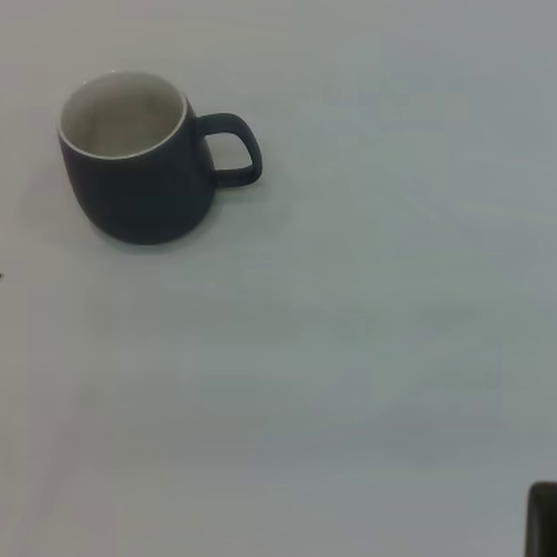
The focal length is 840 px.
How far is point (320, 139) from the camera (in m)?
0.629
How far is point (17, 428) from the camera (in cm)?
50.6
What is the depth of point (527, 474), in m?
0.490
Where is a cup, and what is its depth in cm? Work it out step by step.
Position in the image: (142, 174)
Opposite edges: (78, 202), (193, 114)
Size in the image = √((193 - 78)² + (202 - 114)²) = 145 px
True size ≈ 9.8 cm
Distance = focal length × true size / size in the image = 840 × 9.8 / 145 = 56.8 cm
